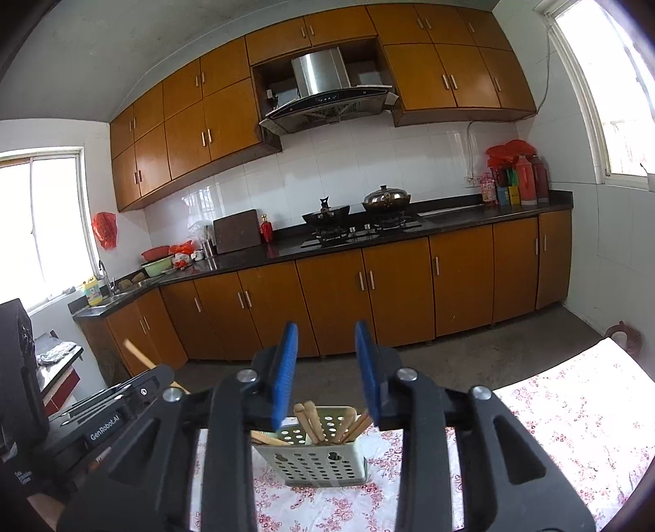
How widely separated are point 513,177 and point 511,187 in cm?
8.3

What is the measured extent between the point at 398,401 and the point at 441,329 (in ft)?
5.11

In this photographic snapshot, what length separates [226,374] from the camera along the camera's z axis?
5.195ft

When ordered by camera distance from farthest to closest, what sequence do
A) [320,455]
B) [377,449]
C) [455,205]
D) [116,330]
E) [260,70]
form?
[455,205], [260,70], [116,330], [377,449], [320,455]

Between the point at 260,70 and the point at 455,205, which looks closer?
the point at 260,70

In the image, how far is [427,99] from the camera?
1209mm

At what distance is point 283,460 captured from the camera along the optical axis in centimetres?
25.0

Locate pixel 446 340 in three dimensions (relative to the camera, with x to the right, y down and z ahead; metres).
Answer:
(0.783, 0.479, 1.465)

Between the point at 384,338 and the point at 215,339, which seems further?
the point at 215,339

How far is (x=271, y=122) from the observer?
1.36 m

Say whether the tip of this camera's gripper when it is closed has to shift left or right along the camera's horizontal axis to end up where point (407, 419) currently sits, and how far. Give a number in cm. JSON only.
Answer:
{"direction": "right", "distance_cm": 2.4}

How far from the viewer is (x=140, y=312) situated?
4.509 ft

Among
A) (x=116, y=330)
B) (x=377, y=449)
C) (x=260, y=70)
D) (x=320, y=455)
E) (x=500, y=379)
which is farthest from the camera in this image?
(x=260, y=70)

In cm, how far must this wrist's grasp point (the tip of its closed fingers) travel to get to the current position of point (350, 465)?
24.8

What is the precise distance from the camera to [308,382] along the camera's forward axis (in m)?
1.42

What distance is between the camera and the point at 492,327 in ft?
4.64

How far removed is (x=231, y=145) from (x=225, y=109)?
0.944 ft

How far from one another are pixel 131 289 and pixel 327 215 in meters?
1.61

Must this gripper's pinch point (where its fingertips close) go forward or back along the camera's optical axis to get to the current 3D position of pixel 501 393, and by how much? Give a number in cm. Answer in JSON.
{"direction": "forward", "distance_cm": 21.8}

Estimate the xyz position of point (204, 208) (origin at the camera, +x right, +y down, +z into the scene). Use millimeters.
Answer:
(-1063, -515, 1981)

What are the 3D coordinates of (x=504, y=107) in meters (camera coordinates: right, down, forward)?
(1.202, -1.083, 1.119)

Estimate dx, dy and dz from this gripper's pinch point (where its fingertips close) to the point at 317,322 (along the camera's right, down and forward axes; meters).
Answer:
(-0.053, 0.297, 1.367)

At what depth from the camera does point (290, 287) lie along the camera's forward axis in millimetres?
1443

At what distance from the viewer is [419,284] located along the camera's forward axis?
134.8cm

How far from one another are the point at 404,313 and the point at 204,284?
127.7cm

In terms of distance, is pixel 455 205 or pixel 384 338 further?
pixel 455 205

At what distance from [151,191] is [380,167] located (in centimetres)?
181.7
